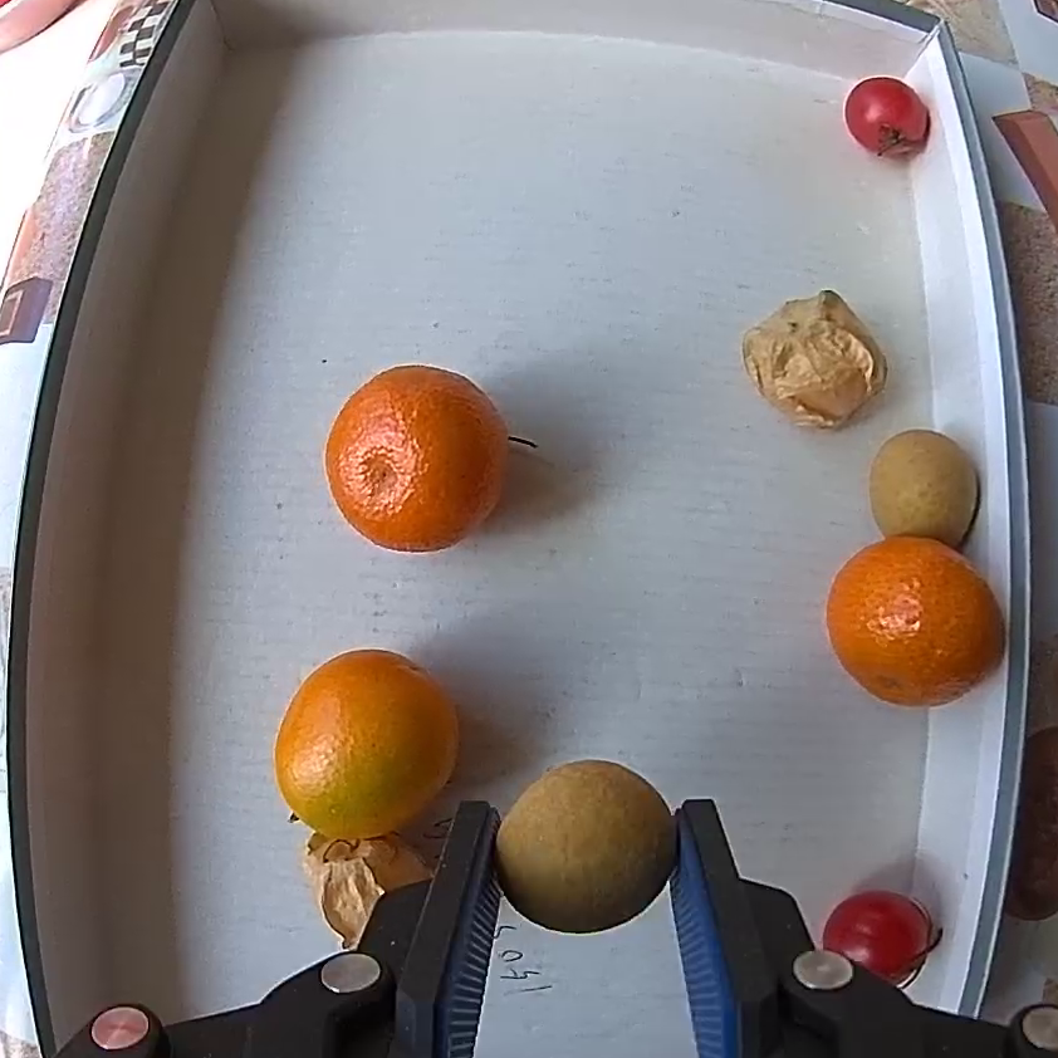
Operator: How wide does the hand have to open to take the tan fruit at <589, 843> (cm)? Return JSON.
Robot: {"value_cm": 2.6}
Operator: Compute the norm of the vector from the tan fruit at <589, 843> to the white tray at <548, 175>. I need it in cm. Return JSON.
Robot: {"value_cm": 15.9}
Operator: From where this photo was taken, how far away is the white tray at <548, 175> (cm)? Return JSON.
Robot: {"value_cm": 17.0}
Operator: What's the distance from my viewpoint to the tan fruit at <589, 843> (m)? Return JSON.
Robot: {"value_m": 0.104}
